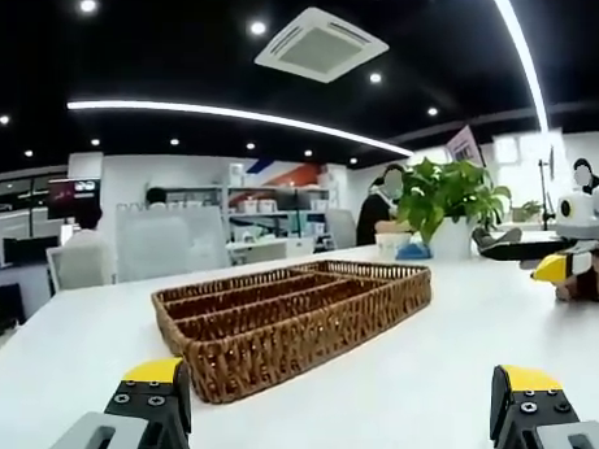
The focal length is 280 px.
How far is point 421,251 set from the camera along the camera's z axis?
2.422 ft

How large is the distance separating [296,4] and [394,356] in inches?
100.45

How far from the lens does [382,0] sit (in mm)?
1695

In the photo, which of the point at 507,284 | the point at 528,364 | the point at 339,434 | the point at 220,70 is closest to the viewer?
the point at 339,434

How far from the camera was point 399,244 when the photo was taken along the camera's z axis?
831 mm

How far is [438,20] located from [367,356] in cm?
285.2

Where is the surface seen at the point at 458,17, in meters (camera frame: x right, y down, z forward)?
(1.360, -1.972, 1.690)

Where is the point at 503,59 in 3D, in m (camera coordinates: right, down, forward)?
(2.241, -1.980, 2.082)

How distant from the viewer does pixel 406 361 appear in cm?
19.2

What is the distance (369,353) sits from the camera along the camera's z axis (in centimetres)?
21.8

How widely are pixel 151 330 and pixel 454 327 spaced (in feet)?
1.16

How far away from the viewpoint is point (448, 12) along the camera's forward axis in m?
1.66

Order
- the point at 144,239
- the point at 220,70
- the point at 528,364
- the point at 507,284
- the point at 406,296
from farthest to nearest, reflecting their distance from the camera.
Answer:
1. the point at 220,70
2. the point at 144,239
3. the point at 507,284
4. the point at 406,296
5. the point at 528,364

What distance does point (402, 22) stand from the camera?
194.9 cm

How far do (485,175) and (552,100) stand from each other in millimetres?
4009

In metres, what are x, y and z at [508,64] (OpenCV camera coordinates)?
(2.372, -1.977, 2.135)

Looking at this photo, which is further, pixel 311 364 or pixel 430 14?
pixel 430 14

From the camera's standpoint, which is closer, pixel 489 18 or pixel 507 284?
pixel 507 284

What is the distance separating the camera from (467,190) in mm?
641

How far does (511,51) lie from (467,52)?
55.3 centimetres

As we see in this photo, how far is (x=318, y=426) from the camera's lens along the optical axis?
0.416 feet

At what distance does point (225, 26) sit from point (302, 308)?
2.70 meters

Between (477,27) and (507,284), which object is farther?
(477,27)
